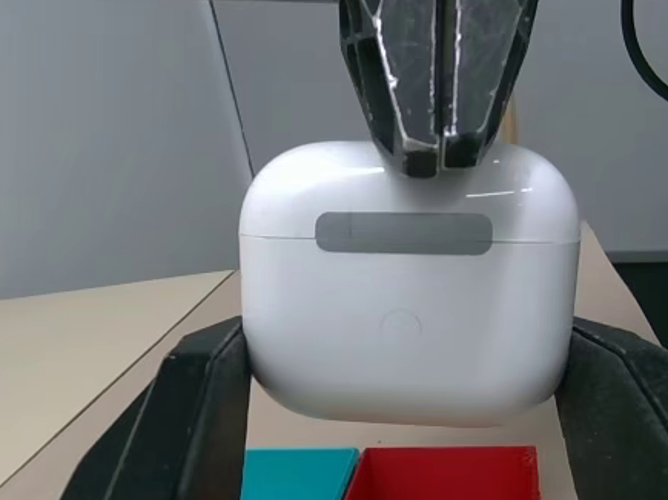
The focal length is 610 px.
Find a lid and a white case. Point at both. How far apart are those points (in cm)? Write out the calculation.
Lid: pixel (332, 192), depth ≈ 8.5 cm
White case: pixel (407, 299), depth ≈ 8.6 cm
Gap in the image plane ≈ 1.8 cm
Depth gap = 8.6 − 8.5 = 0.1 cm
Distance = √(gap in the image plane² + depth gap²) = √(1.8² + 0.1²) = 1.8 cm
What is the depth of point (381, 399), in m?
0.09
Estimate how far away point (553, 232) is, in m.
0.08
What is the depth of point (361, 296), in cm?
8.7
